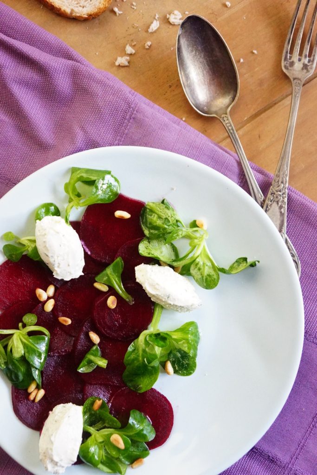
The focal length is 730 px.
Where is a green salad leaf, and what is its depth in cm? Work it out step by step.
Position in the image: (90, 188)
Edge pixels: (67, 195), (118, 179)
Size in pixels = sqrt((118 - 67)**2 + (195 - 179)**2) = 53 px
Actual size ~ 3.6 cm
Distance from the camera = focal length * actual size / size in pixels = 730 * 3.6 / 53 = 49.6 cm
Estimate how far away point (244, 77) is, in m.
0.567
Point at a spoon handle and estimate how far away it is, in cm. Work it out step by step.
Position in the image: (253, 182)
Edge pixels: (222, 115), (299, 276)
Size in pixels = sqrt((299 - 222)**2 + (276 - 115)**2) = 178 px
Actual size ~ 13.5 cm
Distance from the camera = focal length * actual size / size in pixels = 730 * 13.5 / 178 = 55.4 cm
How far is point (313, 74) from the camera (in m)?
0.564
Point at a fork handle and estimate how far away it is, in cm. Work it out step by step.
Position in the image: (283, 168)
Edge pixels: (281, 236), (297, 80)
Size in pixels = sqrt((297 - 281)**2 + (236 - 80)**2) = 157 px
Actual size ~ 11.9 cm
Distance from the camera = focal length * actual size / size in pixels = 730 * 11.9 / 157 = 55.3 cm
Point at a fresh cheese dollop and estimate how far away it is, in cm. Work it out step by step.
Position in the image: (167, 287)
Edge pixels: (135, 268), (198, 306)
Size in pixels = sqrt((198 - 135)**2 + (306 - 268)**2) = 74 px
Actual size ~ 5.0 cm
Distance from the camera = focal length * actual size / size in pixels = 730 * 5.0 / 74 = 49.3 cm
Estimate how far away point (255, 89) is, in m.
0.566
